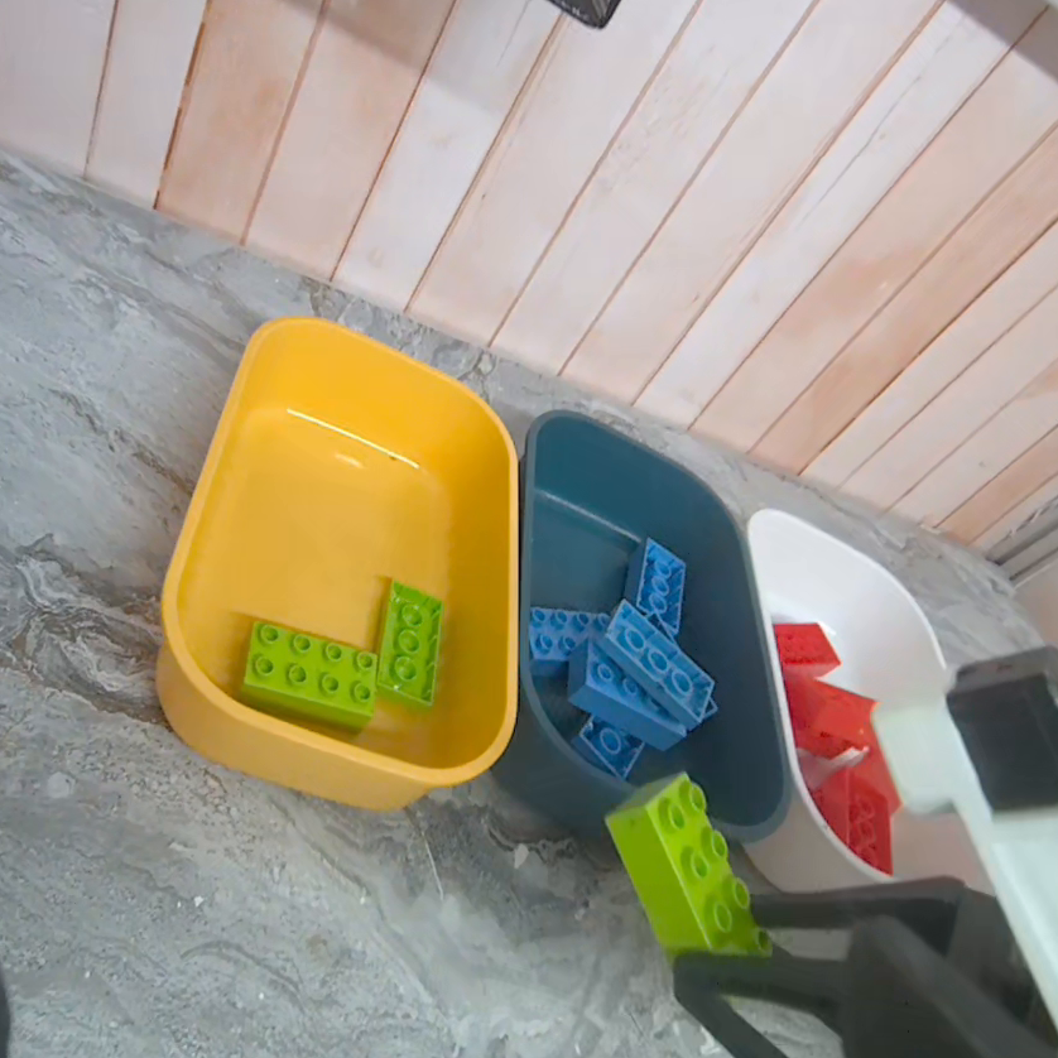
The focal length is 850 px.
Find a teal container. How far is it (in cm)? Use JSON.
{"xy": [614, 493], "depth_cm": 58.5}
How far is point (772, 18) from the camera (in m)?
0.554
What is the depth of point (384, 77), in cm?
56.7
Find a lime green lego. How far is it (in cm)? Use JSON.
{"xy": [697, 903], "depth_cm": 28.7}
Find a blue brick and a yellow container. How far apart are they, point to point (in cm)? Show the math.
Blue brick: pixel (639, 645), depth ~ 45.5 cm
Yellow container: pixel (361, 461), depth ~ 52.4 cm
Gap in the image plane ~ 18.1 cm
Depth gap = 52.4 - 45.5 = 6.9 cm
Straight-line distance = sqrt(gap in the image plane**2 + depth gap**2) = sqrt(18.1**2 + 6.9**2) = 19.4 cm
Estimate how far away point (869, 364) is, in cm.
74.6
